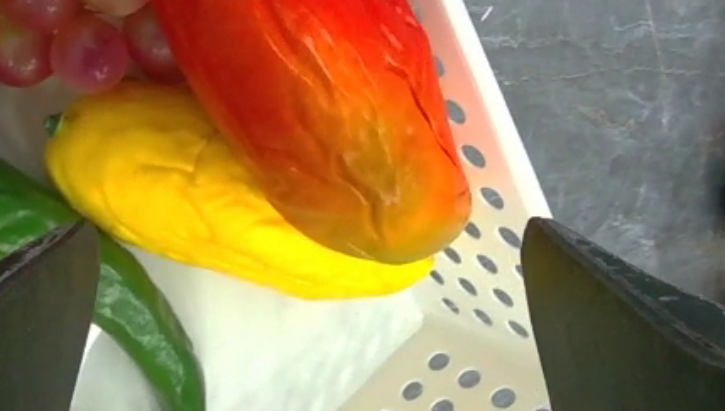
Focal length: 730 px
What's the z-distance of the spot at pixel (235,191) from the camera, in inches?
About 7.3 inches
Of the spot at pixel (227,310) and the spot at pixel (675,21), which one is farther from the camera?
The spot at pixel (675,21)
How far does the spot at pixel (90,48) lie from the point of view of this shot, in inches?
About 6.5 inches
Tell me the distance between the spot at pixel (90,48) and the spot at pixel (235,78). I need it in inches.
About 1.7 inches
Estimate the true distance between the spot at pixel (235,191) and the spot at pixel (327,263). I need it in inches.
About 1.5 inches
